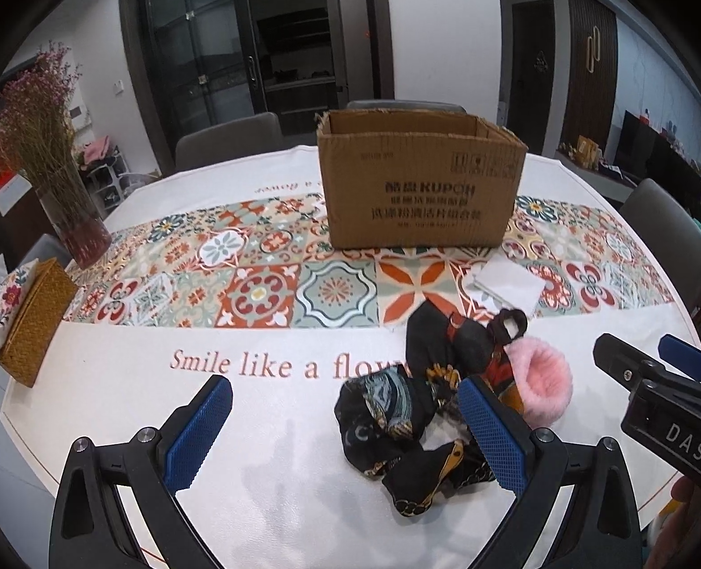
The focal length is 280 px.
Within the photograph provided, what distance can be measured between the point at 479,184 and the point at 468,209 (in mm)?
37

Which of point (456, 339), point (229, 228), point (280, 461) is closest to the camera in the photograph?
point (280, 461)

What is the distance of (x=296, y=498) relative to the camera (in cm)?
16.4

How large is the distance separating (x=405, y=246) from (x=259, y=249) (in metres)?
0.20

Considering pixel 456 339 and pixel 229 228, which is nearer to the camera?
pixel 456 339

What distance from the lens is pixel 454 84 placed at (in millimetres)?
1115

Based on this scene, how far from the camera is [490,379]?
0.18 m

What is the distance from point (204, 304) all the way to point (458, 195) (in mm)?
334

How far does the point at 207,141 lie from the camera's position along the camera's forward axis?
0.70 meters

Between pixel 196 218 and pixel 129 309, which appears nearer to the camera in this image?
pixel 129 309

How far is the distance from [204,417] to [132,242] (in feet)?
1.93

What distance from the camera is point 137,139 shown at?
1281mm

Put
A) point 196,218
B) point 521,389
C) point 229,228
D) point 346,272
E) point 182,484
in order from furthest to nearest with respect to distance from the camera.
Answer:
point 196,218, point 229,228, point 346,272, point 521,389, point 182,484

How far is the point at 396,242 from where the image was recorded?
346 mm

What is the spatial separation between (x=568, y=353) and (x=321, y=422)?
0.885 feet

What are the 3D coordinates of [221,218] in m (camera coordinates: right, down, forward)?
(-0.237, -0.124, 0.458)

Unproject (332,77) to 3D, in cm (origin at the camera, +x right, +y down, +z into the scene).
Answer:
(-19.8, -246.9, 257.9)

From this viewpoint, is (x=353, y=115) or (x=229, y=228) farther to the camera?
(x=229, y=228)

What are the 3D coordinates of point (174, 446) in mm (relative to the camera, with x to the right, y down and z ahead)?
(-51, 46, 57)

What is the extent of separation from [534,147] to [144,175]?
367.9 centimetres

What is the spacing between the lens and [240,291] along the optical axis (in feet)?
1.06

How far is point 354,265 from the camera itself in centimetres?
33.9

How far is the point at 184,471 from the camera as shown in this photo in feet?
0.19
